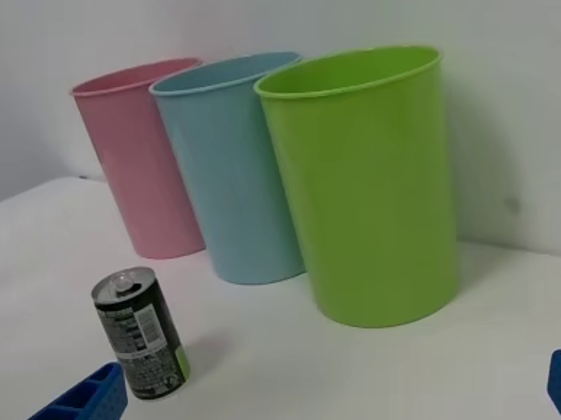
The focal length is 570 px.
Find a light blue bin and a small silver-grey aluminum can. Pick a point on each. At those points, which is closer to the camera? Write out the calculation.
Light blue bin: pixel (237, 166), depth ≈ 56.6 cm
Small silver-grey aluminum can: pixel (143, 332), depth ≈ 45.8 cm
Compare the depths: 45.8 < 56.6
Answer: small silver-grey aluminum can
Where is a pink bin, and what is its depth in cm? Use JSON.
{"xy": [140, 157], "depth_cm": 66.2}
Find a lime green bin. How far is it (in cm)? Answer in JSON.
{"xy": [369, 185], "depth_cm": 45.7}
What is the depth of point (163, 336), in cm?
47.1
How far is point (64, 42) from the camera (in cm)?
94.2
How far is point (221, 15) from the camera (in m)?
0.702
